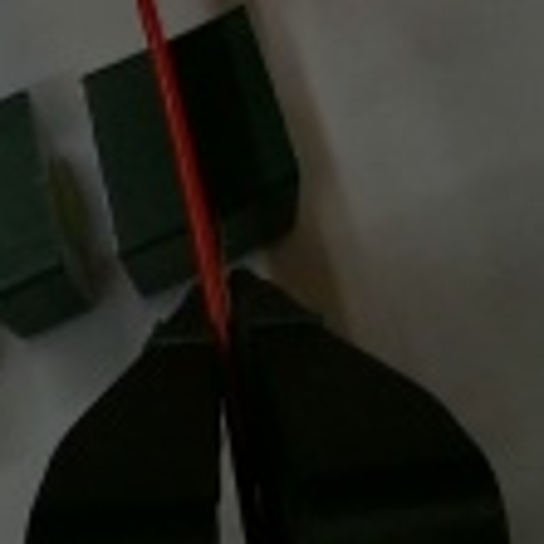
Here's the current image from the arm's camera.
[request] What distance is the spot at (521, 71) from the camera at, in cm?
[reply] About 20.4 centimeters.
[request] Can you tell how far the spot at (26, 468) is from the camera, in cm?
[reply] About 18.6 centimeters.
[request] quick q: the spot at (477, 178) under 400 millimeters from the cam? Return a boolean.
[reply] True
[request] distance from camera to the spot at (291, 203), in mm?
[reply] About 175 millimeters.
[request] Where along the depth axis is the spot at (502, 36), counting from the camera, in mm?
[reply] About 206 millimeters.
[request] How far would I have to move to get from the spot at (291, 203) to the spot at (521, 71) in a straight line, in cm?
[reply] About 7.5 centimeters.
